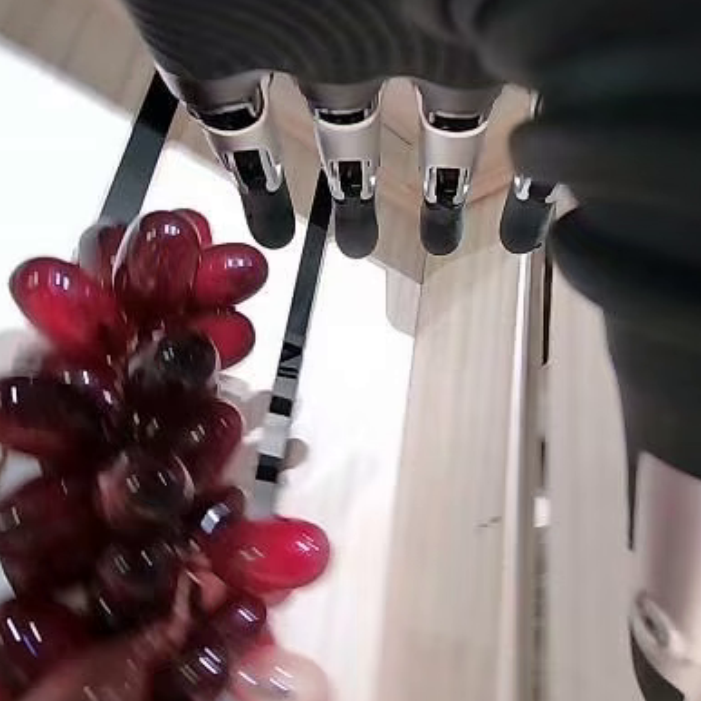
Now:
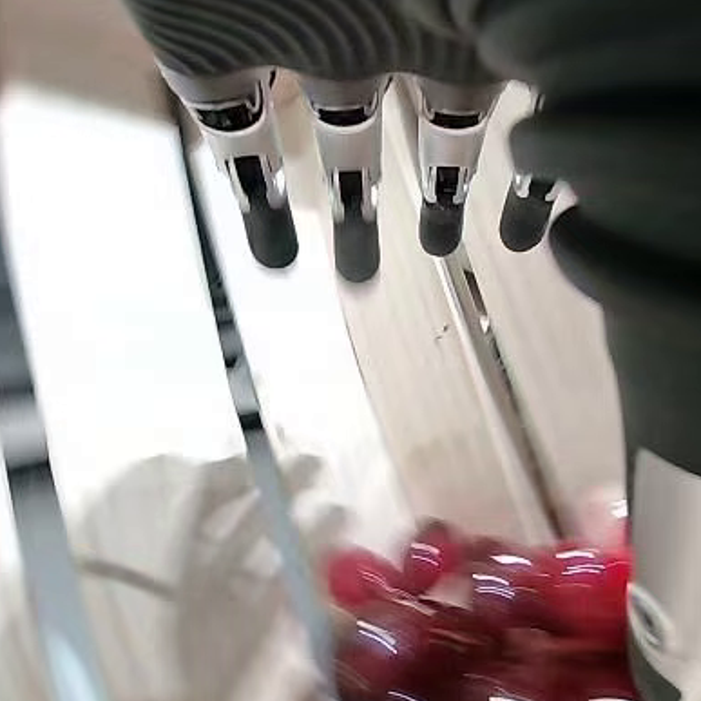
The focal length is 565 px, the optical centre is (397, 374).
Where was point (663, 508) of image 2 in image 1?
on the gripper
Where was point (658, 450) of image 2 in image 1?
on the gripper
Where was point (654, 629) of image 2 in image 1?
on the gripper
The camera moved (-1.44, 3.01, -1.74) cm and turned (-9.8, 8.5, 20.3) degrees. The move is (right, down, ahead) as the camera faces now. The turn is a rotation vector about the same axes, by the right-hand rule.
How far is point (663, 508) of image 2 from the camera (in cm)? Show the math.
Match in image 1: it moves with the camera, so can't triangulate
Depth by eye ≈ 6.5 cm
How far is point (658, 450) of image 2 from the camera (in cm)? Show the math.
Match in image 1: it moves with the camera, so can't triangulate
Depth by eye ≈ 6.2 cm
